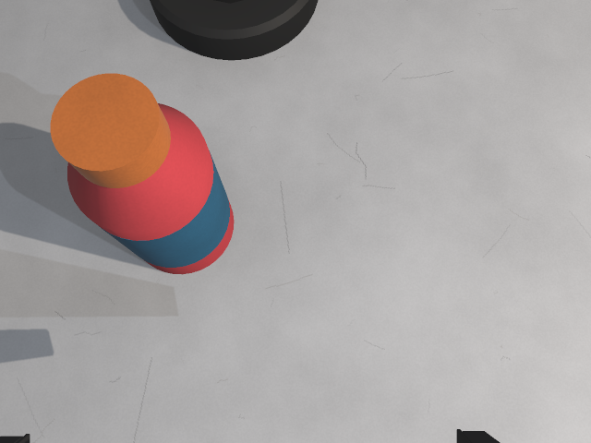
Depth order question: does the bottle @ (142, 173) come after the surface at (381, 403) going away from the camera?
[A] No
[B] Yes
[A] No

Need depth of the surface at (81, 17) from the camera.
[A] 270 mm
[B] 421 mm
[A] 270 mm

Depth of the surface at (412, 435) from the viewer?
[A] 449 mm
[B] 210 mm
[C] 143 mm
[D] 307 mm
[B] 210 mm

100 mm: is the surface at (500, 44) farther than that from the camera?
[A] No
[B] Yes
[B] Yes

